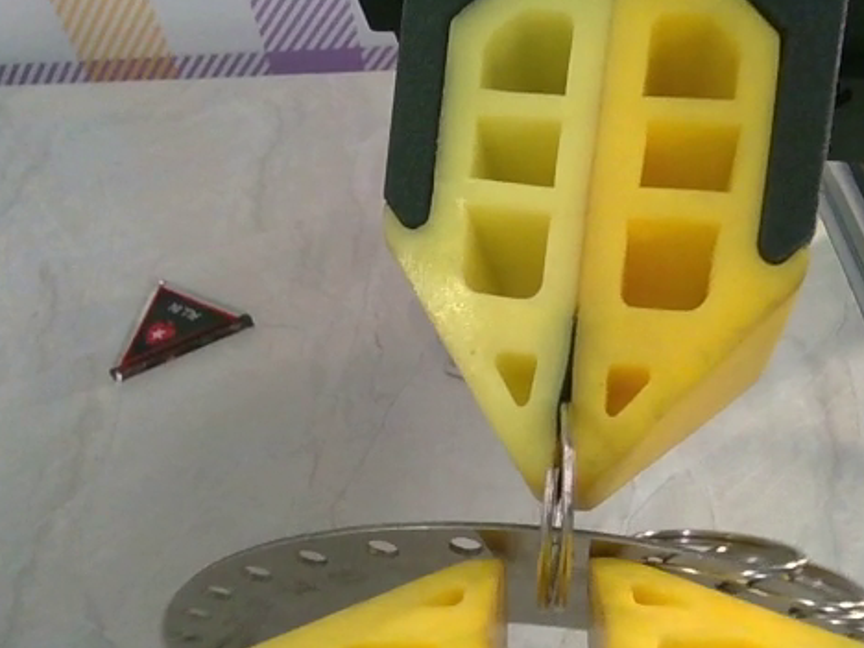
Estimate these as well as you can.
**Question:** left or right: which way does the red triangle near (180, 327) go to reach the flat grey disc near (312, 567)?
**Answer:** right

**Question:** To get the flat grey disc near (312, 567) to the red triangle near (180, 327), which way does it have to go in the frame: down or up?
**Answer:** up

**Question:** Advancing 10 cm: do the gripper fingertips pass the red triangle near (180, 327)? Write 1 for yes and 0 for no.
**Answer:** 0

